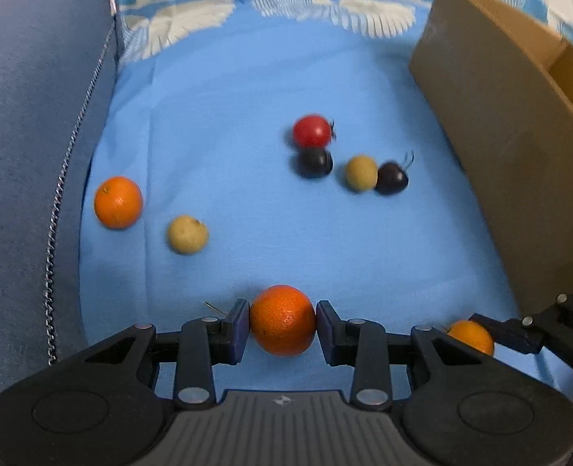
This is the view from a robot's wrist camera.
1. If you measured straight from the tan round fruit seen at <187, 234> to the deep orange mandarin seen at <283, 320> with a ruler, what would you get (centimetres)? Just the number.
9.2
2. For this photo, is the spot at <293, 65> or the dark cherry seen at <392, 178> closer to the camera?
dark cherry seen at <392, 178>
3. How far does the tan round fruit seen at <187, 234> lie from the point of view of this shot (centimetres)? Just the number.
19.1
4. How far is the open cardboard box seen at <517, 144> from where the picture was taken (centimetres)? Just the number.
18.4
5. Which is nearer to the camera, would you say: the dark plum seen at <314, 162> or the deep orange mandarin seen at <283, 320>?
deep orange mandarin
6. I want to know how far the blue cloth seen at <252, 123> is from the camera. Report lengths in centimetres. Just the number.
26.0
